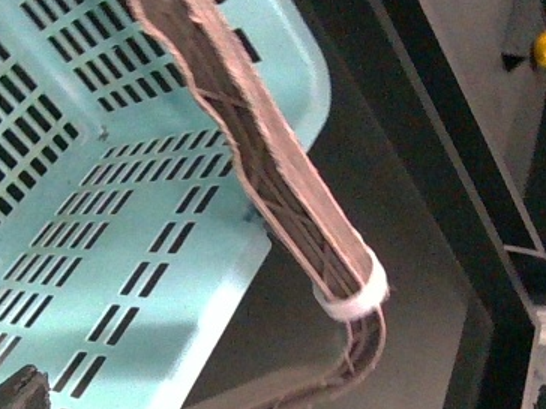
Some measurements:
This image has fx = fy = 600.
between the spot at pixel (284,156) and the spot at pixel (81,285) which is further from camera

spot at pixel (81,285)

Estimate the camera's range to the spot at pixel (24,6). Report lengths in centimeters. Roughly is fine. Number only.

42

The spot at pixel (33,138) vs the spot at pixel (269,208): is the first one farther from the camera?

Yes

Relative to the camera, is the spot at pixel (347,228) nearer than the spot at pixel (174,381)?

Yes

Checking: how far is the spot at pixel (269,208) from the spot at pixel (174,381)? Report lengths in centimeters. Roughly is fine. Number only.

12

